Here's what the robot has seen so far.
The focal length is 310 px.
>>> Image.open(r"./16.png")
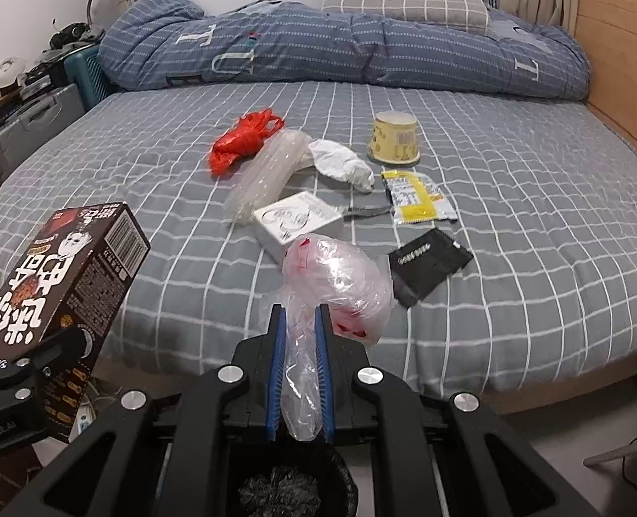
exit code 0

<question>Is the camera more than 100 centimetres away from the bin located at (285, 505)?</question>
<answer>no</answer>
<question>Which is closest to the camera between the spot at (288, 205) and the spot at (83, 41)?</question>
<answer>the spot at (288, 205)</answer>
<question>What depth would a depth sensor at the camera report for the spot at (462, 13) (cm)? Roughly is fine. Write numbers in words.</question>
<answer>seventy-one centimetres</answer>
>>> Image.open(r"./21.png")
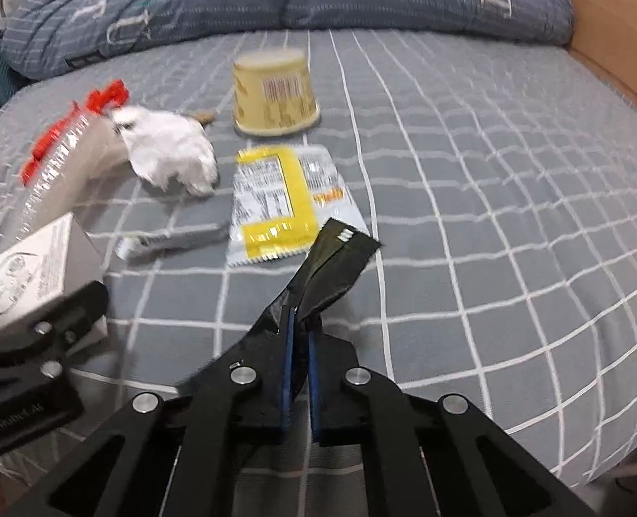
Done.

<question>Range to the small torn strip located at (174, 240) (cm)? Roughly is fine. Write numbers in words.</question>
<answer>nineteen centimetres</answer>
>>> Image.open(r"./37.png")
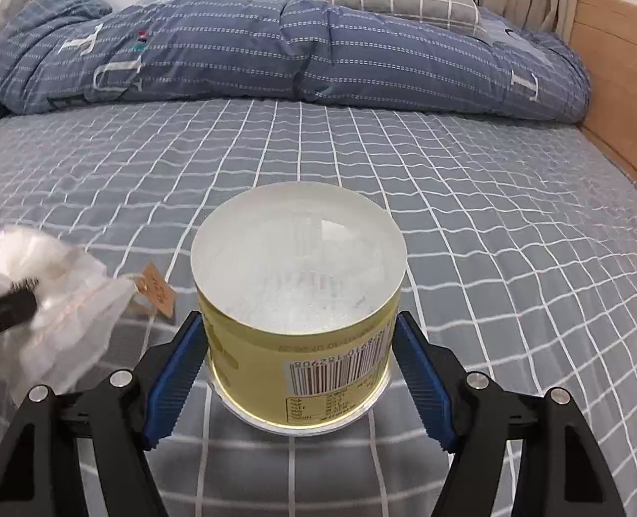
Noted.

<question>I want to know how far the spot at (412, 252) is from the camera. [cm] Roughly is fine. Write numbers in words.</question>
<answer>twenty-eight centimetres</answer>
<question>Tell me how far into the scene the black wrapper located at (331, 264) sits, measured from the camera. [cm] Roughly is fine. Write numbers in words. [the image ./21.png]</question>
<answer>twelve centimetres</answer>
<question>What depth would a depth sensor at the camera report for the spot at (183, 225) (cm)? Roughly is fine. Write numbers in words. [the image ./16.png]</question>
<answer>thirty-seven centimetres</answer>
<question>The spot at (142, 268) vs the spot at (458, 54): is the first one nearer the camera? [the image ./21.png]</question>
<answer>yes</answer>
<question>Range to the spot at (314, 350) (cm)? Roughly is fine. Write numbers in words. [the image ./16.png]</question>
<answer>eleven centimetres</answer>
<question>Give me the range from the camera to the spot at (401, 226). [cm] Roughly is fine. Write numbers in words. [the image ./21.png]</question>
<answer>twenty-one centimetres</answer>
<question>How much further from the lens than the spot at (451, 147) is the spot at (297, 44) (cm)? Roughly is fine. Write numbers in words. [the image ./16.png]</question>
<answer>twenty-three centimetres</answer>
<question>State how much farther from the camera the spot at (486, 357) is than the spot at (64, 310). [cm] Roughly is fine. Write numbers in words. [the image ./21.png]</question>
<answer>five centimetres</answer>
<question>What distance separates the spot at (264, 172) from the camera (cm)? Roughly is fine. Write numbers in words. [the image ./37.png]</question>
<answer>thirty-seven centimetres</answer>
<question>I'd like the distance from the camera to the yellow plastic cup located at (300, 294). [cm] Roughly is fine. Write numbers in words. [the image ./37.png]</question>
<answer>eight centimetres</answer>
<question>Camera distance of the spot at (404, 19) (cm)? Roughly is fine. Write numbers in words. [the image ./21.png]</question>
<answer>fifty-seven centimetres</answer>
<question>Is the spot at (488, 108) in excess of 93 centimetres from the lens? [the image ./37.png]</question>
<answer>no</answer>
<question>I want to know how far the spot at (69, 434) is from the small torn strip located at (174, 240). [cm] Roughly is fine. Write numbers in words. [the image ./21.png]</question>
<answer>fourteen centimetres</answer>
